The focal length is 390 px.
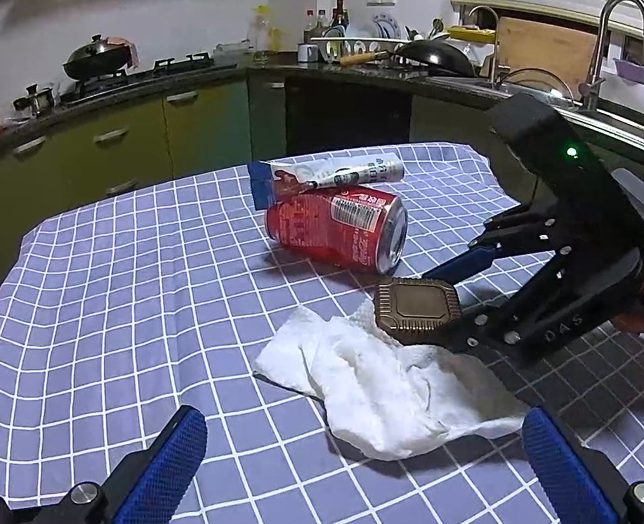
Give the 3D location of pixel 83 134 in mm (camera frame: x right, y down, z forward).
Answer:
(-885, -489, 1198)

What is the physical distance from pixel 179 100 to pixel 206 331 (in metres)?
1.420

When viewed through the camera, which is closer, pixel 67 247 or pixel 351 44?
pixel 67 247

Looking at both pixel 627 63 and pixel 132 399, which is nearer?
pixel 132 399

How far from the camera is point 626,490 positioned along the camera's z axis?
0.054 m

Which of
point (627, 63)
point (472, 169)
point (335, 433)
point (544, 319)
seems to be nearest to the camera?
point (544, 319)

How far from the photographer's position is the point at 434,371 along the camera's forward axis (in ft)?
0.670

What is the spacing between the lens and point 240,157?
1.699m

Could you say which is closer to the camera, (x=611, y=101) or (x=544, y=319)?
(x=544, y=319)

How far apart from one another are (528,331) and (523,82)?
1310mm

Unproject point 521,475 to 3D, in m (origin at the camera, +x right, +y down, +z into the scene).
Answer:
(0.105, 0.112, 0.165)

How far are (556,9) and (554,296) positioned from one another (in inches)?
58.36

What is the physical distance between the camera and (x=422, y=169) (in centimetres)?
54.2

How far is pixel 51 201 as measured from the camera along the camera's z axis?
1.197 m

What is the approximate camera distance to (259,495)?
0.167m

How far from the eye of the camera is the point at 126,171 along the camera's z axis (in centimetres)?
137.7

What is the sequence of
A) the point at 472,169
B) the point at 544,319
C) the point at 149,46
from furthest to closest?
the point at 149,46, the point at 472,169, the point at 544,319

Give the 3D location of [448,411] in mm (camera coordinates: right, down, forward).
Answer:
(66, 77, 186)

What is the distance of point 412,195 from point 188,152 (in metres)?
1.307

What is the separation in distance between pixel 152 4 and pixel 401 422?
6.884 feet

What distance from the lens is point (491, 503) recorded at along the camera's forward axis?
0.505 ft

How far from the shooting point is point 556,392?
21.0 cm

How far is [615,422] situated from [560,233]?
5.10 inches
